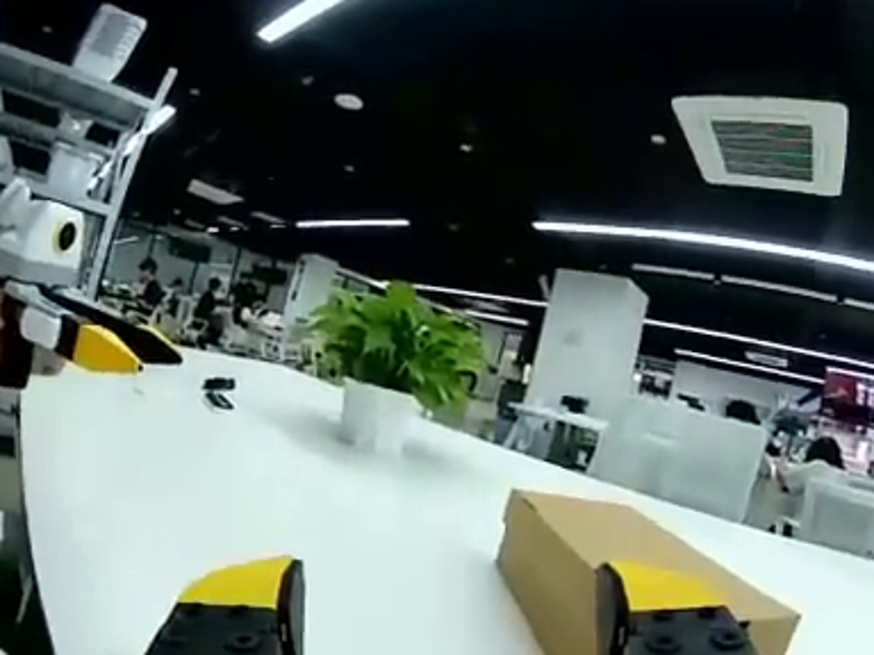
- nearer to lens (the green plant at (388, 340) / the cardboard shoe box at (561, 540)): The cardboard shoe box
- the green plant at (388, 340) width, estimated: 0.179 m
- the green plant at (388, 340) real-world length: 0.338 m
